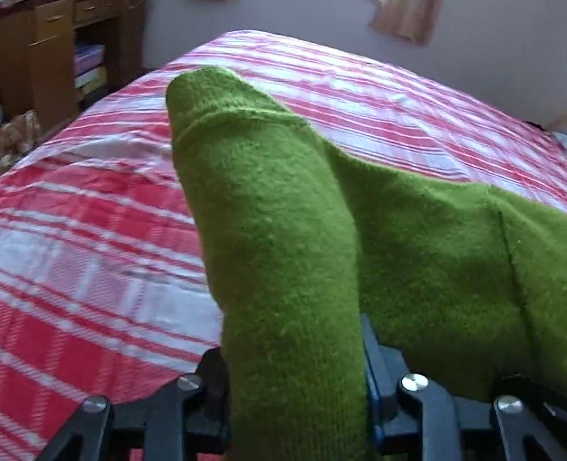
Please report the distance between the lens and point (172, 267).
roughly 23.4 centimeters
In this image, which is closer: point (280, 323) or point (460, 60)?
point (280, 323)
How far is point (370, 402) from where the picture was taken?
roughly 6.8 centimeters
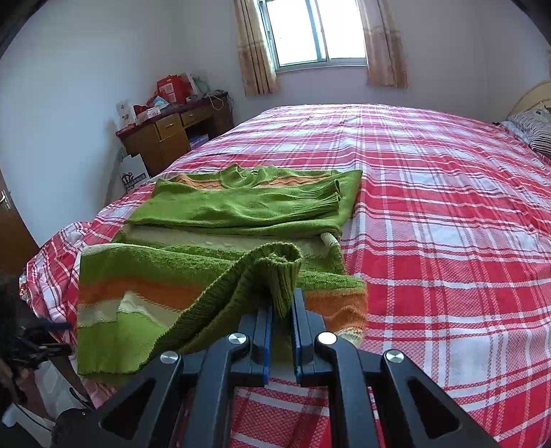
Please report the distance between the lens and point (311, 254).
roughly 23.6 centimeters
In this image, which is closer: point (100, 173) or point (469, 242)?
point (469, 242)
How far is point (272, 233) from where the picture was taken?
roughly 27.1 centimeters
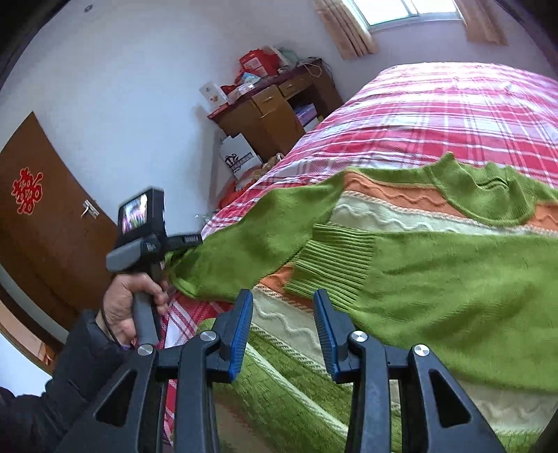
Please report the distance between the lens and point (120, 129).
roughly 114.0 centimeters
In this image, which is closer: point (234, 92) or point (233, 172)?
point (234, 92)
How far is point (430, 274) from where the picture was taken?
roughly 12.8 centimeters
